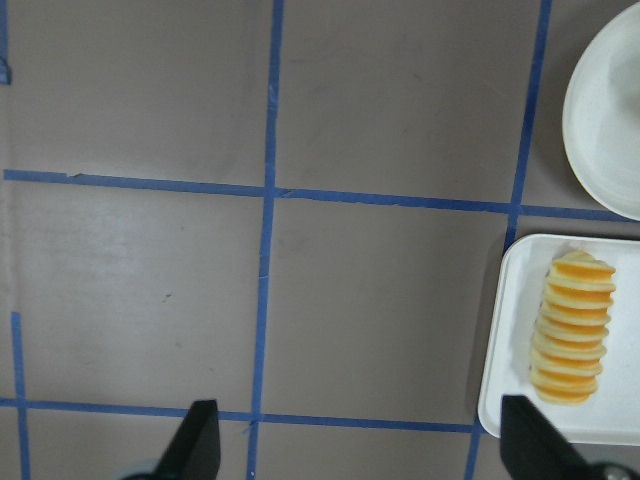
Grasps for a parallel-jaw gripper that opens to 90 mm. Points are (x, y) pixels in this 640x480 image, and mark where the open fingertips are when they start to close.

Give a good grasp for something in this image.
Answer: [[525, 346], [611, 312]]

